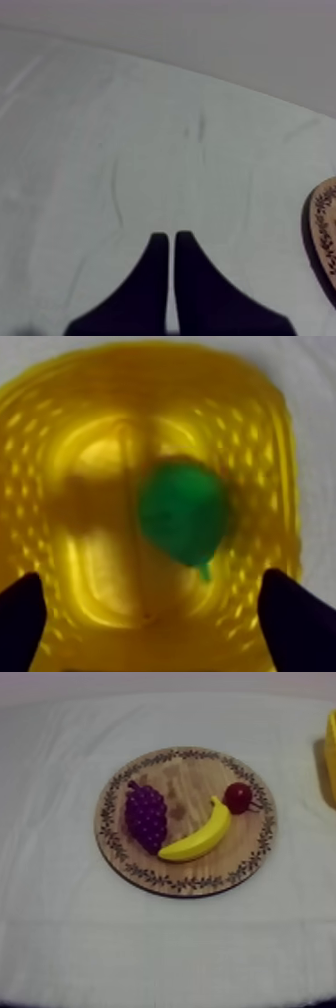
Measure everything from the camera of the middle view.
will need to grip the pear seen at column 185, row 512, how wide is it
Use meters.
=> It measures about 0.074 meters.
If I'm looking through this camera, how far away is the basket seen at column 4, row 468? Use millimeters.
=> Roughly 202 millimeters from the viewpoint.
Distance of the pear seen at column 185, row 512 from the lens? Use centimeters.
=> Its depth is about 25.6 centimeters.
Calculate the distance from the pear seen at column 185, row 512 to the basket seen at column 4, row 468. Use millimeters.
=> About 128 millimeters, straight-line.
